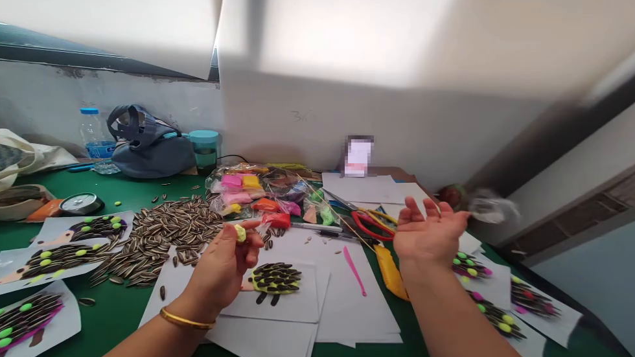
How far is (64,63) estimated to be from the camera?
1.131ft

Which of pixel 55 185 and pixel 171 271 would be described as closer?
pixel 171 271

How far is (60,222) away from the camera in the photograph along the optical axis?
333 millimetres

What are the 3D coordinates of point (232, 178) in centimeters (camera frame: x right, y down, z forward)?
(-21.9, 0.0, 50.7)

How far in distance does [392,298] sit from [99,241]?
0.53 m

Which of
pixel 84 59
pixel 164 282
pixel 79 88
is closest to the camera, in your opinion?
pixel 164 282

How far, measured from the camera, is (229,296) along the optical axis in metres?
0.27

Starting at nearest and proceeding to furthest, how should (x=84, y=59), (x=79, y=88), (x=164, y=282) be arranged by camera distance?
(x=164, y=282)
(x=84, y=59)
(x=79, y=88)

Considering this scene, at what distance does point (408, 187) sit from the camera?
66.5cm

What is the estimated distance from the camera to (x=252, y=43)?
395mm

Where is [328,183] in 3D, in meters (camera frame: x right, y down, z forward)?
(0.028, 0.018, 0.640)

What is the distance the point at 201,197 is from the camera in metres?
0.49

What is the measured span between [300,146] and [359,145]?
18.0 centimetres

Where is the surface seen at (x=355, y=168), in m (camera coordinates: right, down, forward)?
(0.109, -0.044, 0.658)

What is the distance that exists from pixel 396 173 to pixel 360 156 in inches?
6.79

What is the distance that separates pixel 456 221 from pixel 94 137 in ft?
2.62

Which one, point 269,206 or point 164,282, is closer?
point 164,282

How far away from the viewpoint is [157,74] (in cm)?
40.2

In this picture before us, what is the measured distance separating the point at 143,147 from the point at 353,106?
56.1 centimetres

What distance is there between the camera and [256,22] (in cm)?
36.7

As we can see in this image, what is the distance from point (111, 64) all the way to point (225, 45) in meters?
0.27

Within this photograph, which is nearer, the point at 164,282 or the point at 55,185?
the point at 164,282

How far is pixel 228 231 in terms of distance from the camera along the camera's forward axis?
286 millimetres
